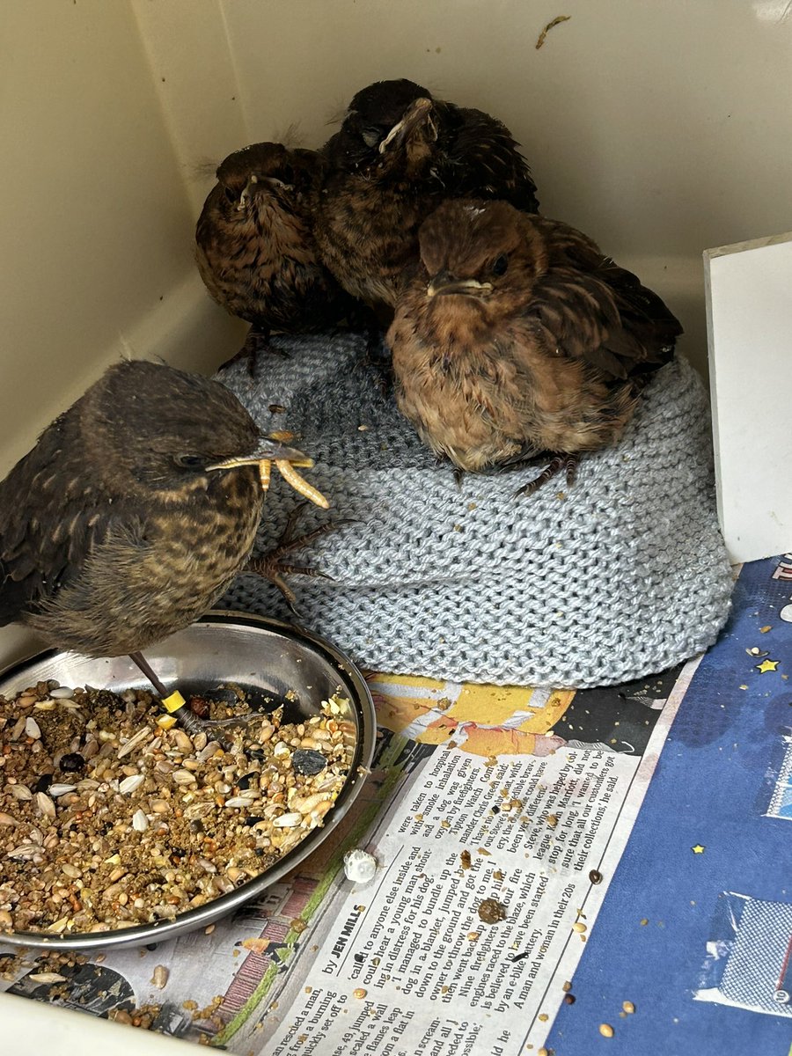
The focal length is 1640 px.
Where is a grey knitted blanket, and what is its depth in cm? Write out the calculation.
Position in the image: (485, 539)
Edge pixels: (274, 485), (729, 590)
Span in pixels = √((729 − 274)² + (590 − 485)²) = 467 px
Physical span ≈ 19.4 cm
Depth = focal length × physical span ÷ span in pixels = 1640 × 19.4 ÷ 467 = 68.1 cm
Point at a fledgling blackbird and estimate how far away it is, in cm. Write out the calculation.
Position in the image: (522, 341)
Edge pixels: (418, 274), (634, 411)
Span in pixels = √((634 − 418)² + (411 − 274)²) = 256 px
Physical span ≈ 10.4 cm
Depth = focal length × physical span ÷ span in pixels = 1640 × 10.4 ÷ 256 = 66.6 cm
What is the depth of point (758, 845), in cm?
58.7
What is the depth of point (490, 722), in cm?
65.7
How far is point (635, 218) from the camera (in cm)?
78.3
